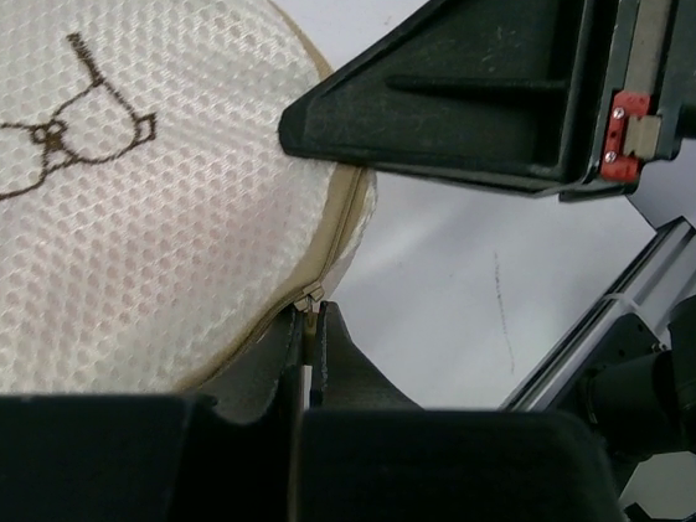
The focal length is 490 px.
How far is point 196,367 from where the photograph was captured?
0.126m

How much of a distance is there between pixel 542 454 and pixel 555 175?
105 mm

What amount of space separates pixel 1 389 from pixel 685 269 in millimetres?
573

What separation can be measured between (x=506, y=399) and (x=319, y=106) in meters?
0.275

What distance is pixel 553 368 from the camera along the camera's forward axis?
370mm

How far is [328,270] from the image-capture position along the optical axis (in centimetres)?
14.1

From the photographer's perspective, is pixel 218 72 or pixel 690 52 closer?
pixel 690 52

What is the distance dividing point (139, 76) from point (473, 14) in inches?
3.83

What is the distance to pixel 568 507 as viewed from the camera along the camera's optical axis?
3.0 centimetres

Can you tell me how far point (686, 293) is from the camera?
1.577 ft

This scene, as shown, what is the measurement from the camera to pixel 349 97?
0.142m

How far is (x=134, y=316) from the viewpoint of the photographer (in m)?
0.124

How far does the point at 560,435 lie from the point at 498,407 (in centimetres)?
35.1

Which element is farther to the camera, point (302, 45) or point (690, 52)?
point (302, 45)

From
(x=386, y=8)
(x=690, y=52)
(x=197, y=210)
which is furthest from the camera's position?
(x=386, y=8)

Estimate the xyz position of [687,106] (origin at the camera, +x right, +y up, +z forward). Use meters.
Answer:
(0.076, 0.035, 0.109)

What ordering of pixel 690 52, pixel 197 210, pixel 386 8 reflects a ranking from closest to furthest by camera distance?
1. pixel 690 52
2. pixel 197 210
3. pixel 386 8

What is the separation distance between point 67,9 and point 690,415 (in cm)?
34.0

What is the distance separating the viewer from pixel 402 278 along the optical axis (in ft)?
1.162

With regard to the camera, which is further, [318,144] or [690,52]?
[318,144]

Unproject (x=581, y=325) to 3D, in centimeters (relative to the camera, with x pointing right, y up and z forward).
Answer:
(19.2, -5.3, 40.5)

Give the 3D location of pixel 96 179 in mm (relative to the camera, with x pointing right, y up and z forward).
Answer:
(-69, 22, 129)

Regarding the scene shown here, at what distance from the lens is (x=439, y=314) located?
0.354 m
